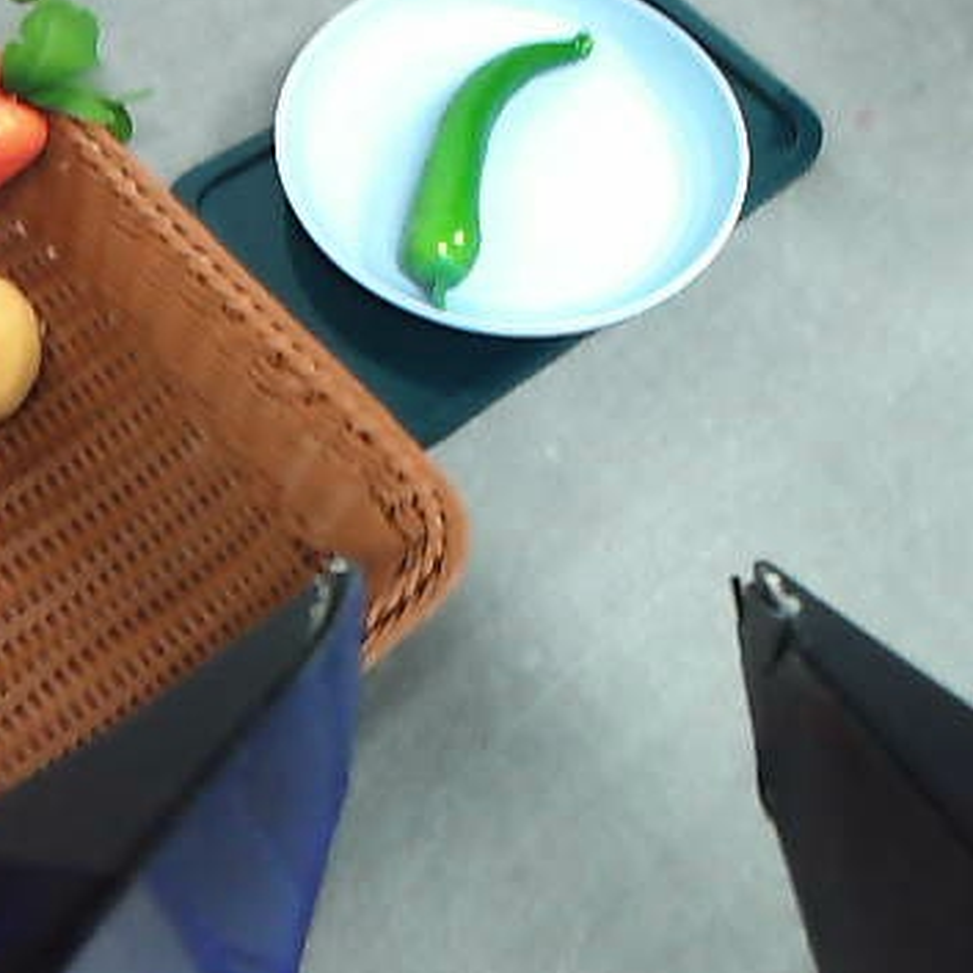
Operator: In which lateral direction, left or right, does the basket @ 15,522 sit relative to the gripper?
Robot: Left
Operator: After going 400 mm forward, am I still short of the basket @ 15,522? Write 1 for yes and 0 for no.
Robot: 0
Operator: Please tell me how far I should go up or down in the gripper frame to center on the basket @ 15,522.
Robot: 136 mm down
